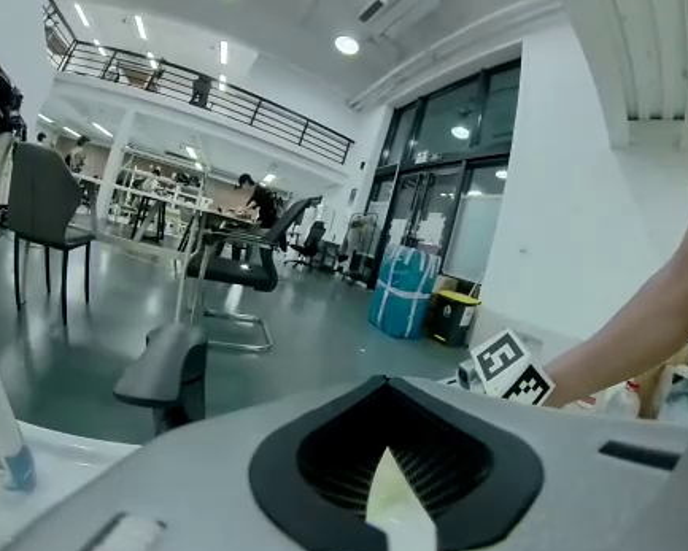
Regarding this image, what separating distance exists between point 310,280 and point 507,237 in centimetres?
333.2

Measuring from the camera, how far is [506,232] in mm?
2312

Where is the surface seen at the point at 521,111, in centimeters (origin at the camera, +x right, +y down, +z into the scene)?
(221.7, -213.4, 215.1)

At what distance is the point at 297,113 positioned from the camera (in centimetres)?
550.1

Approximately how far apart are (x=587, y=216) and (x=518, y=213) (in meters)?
0.755

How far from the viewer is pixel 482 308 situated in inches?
93.26

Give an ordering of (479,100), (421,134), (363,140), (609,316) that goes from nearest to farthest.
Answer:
1. (609,316)
2. (479,100)
3. (421,134)
4. (363,140)

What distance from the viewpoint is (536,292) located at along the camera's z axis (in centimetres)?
195.3

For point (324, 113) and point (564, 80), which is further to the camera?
point (324, 113)

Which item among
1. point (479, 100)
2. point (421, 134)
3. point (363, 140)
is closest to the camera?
point (479, 100)

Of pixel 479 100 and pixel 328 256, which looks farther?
pixel 328 256

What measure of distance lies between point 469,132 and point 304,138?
4.279 metres

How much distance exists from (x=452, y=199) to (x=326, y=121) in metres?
4.504

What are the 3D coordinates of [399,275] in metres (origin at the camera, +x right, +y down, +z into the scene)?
(0.554, 0.002, 2.355)

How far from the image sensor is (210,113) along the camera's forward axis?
446.7cm

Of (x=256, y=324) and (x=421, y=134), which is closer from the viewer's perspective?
(x=256, y=324)

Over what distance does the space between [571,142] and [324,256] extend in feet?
17.903

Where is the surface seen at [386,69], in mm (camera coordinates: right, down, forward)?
(871, -5170, 4737)

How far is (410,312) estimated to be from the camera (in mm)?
2342

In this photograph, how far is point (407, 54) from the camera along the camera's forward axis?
4168mm

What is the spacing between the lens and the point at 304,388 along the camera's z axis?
1.274 meters

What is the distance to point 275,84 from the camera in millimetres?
5217

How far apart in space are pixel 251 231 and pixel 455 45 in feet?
15.652
